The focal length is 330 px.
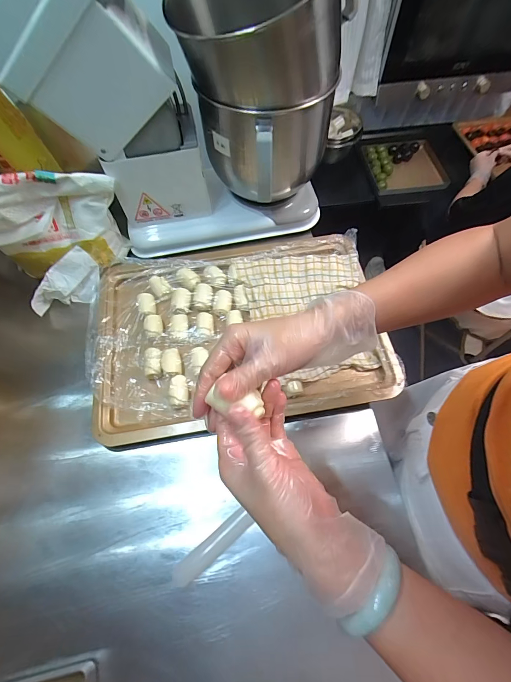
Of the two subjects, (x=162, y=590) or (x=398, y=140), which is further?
(x=398, y=140)

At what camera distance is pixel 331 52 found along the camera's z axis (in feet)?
1.433

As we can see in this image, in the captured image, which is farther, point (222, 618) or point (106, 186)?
point (106, 186)

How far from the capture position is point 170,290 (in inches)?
23.44

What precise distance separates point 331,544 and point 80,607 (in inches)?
15.22

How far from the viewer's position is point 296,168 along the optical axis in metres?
0.564

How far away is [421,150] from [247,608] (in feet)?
5.699

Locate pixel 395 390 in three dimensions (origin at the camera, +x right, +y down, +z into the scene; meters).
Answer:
(0.213, 0.075, 0.494)

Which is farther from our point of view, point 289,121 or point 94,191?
point 94,191

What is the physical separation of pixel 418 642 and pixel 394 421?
19.82 inches

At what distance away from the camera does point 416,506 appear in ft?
1.357

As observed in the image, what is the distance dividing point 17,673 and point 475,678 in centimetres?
49.2

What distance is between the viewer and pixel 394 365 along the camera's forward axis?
0.510 metres

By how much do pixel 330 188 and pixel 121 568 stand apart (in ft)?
5.147

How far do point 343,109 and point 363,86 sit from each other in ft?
0.340

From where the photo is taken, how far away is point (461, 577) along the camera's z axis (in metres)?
0.361

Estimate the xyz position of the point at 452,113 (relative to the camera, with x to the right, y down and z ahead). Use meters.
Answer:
(0.931, -1.073, 1.540)

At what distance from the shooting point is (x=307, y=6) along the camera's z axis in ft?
1.142

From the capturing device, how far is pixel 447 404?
38.6 centimetres

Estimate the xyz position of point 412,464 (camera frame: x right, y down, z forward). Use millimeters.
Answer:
(202, 158, 419)

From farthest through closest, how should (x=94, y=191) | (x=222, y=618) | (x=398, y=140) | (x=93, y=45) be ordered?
1. (x=398, y=140)
2. (x=94, y=191)
3. (x=93, y=45)
4. (x=222, y=618)

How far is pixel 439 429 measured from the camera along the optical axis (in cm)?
37.8

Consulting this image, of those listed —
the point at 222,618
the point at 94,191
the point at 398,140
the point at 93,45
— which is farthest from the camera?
the point at 398,140
